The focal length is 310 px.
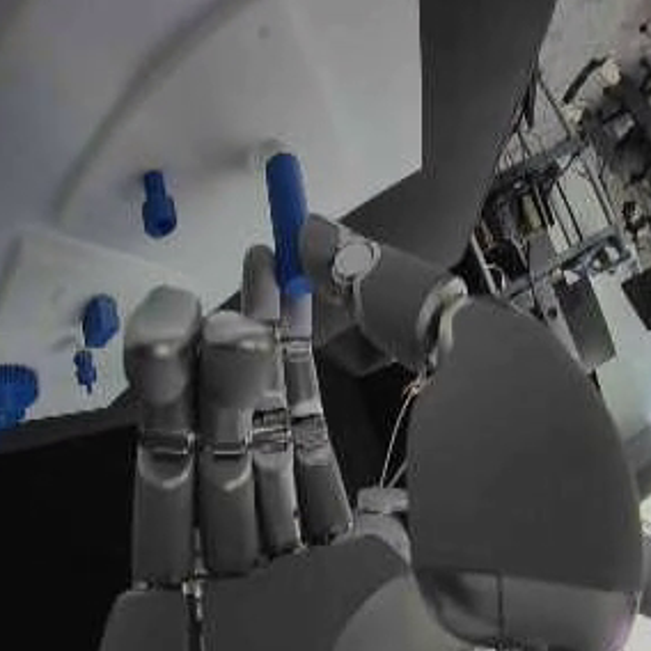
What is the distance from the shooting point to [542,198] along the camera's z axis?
113.3 centimetres

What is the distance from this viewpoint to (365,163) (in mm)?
192

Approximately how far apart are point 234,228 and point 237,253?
0.03 meters

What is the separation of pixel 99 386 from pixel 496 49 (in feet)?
1.28

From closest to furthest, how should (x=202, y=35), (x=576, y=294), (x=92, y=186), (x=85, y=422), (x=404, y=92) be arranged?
1. (x=202, y=35)
2. (x=92, y=186)
3. (x=404, y=92)
4. (x=85, y=422)
5. (x=576, y=294)

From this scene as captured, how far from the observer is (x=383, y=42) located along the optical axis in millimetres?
115

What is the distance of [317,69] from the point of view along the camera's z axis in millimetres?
115

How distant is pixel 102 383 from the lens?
0.26 m

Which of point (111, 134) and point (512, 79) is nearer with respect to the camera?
point (111, 134)

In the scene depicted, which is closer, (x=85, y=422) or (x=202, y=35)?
(x=202, y=35)

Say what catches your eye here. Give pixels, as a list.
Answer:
- blue peg (289,223)

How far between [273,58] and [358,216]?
0.547ft

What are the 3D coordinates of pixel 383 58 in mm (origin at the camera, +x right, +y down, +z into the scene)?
(25, -100, 123)

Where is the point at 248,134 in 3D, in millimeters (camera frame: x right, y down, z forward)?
(-35, -68, 126)

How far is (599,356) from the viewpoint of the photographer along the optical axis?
982 mm

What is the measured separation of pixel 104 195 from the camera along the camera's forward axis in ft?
0.36

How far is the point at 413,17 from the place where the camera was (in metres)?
0.11

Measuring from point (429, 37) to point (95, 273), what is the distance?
0.20 m
